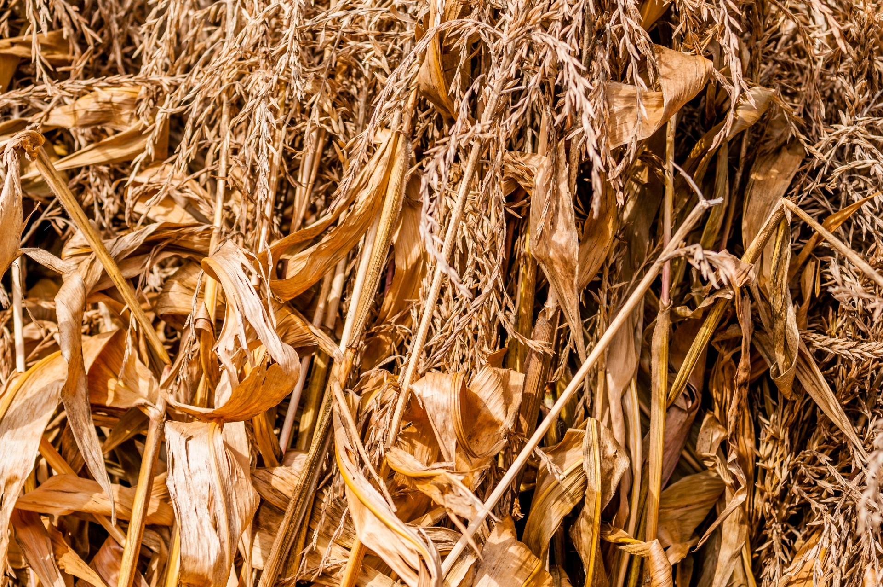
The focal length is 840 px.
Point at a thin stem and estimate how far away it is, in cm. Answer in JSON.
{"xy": [662, 345], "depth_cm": 92.3}
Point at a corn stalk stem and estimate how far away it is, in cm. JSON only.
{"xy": [574, 385], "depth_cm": 84.1}
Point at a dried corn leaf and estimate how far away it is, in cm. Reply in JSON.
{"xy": [556, 234], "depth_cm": 84.0}
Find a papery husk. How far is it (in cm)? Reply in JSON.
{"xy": [651, 103], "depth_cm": 84.8}
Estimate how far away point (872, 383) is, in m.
0.980
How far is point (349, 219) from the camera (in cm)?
92.5
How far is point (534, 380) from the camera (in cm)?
90.6
